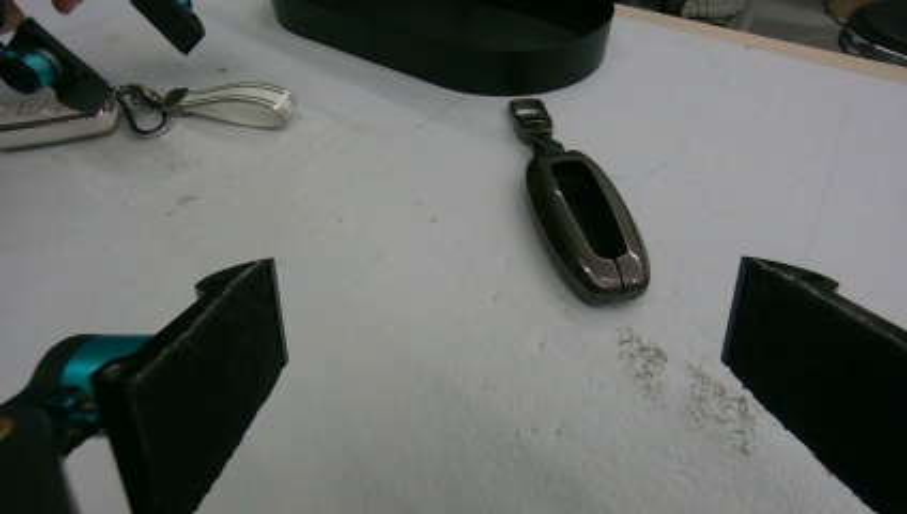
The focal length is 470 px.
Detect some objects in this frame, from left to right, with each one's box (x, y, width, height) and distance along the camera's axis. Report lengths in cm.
black oval tray: [272, 0, 342, 96], 34.2 cm
dark metal key fob case: [509, 99, 141, 205], 19.4 cm

